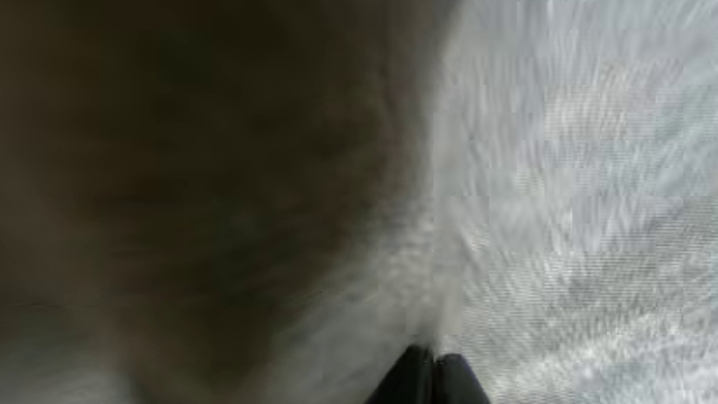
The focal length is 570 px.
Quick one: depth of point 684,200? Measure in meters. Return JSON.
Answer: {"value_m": 0.126}
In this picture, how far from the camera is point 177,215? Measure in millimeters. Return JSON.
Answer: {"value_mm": 91}
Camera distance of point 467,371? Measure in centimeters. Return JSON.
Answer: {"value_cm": 8.2}
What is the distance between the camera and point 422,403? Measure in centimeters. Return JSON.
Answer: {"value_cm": 7.7}
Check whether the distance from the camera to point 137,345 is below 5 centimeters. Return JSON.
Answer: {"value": false}
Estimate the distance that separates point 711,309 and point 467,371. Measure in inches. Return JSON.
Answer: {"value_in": 4.2}
